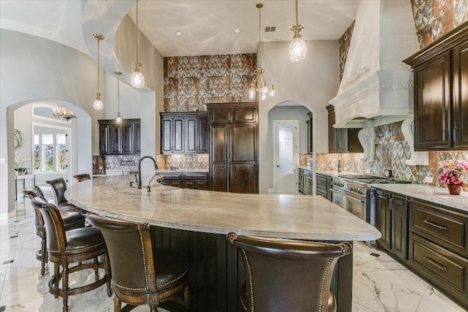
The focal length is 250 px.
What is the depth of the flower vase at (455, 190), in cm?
263.5
